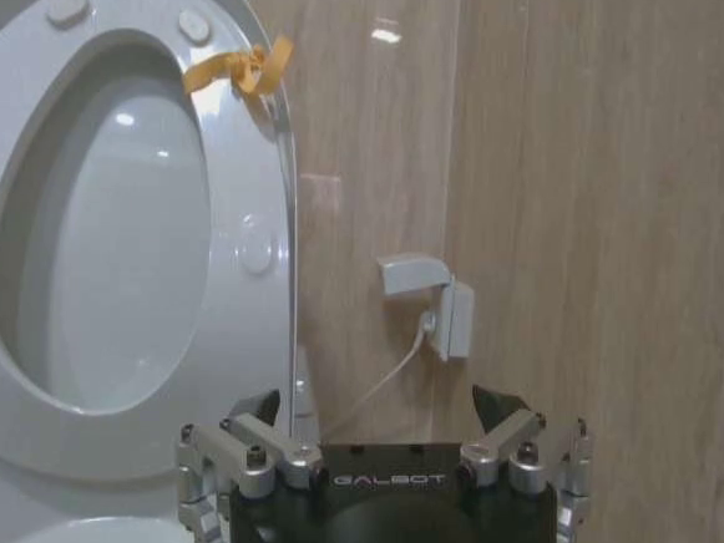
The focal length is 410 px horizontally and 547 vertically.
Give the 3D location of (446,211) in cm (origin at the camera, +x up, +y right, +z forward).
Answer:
(8.6, 16.0, 76.6)

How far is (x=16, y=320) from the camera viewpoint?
0.383 meters

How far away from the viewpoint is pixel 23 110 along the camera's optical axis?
1.305 ft

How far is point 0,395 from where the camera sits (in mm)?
357

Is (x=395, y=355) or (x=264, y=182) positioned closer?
(x=264, y=182)

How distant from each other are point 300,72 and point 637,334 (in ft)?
1.975

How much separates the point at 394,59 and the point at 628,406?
1.883 ft

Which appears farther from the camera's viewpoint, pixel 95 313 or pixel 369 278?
pixel 369 278

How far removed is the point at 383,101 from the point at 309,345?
0.366 meters

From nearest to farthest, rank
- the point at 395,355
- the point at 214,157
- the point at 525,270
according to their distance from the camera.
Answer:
the point at 214,157 < the point at 525,270 < the point at 395,355

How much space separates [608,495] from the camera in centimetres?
42.2

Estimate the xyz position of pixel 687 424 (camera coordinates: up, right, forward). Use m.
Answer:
(-0.098, 0.277, 0.340)

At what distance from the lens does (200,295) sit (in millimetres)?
448

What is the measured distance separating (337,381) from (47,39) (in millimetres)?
549

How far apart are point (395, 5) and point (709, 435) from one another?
2.229 feet

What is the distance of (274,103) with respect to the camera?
431mm

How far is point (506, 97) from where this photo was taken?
670 millimetres

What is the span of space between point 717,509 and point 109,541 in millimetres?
511

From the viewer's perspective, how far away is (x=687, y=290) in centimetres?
34.5

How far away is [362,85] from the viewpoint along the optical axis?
2.457 feet

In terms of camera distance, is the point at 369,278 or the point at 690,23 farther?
the point at 369,278

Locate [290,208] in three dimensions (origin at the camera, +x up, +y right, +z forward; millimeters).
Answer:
(49, -73, 417)

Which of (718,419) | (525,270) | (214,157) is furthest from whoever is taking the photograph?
(525,270)
